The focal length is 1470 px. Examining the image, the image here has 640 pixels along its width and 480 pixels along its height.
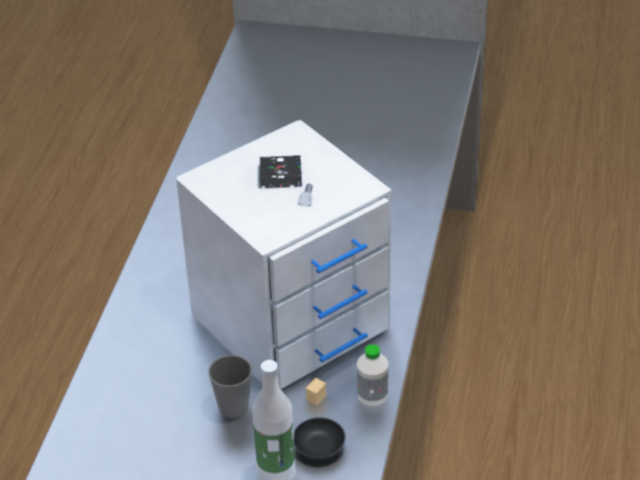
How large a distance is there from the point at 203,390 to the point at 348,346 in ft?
1.050

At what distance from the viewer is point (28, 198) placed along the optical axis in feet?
15.053

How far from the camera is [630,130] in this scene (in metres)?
4.776

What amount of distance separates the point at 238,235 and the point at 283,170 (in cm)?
18.7

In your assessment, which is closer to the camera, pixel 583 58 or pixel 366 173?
pixel 366 173

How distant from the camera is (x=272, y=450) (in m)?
2.840

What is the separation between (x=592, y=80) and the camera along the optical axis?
16.384 ft

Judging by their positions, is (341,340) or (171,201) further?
(171,201)

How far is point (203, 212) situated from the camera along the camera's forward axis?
9.829 ft

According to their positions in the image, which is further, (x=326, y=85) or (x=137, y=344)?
(x=326, y=85)

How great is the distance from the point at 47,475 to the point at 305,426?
52.6 cm

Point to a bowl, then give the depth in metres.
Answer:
(319,438), 2.997 metres

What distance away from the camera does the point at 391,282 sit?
10.999ft

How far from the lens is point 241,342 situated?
3.122 metres

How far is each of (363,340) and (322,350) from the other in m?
0.117

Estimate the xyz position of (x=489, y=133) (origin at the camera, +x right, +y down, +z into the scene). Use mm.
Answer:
(550, -345, 4783)

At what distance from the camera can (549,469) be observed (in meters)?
3.713

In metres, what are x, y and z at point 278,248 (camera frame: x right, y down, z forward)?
(-0.081, 0.017, 2.868)

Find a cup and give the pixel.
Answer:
(231, 384)
